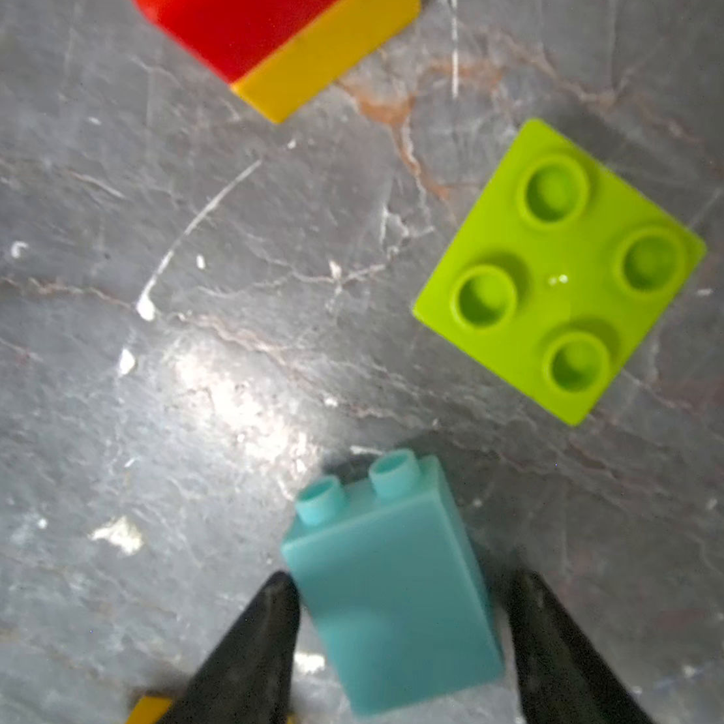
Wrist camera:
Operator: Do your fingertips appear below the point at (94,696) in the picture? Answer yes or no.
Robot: no
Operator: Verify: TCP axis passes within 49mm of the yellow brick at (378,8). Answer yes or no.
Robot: no
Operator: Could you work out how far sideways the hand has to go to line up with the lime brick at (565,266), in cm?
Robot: 2.2cm right
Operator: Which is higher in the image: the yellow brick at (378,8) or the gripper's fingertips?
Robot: the yellow brick at (378,8)
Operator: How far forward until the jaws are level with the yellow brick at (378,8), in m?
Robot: roughly 0.019m
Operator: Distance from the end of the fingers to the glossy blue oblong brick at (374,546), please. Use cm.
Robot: roughly 2.4cm
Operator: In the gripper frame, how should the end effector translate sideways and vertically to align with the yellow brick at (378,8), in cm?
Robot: 0.6cm left; 10.1cm up
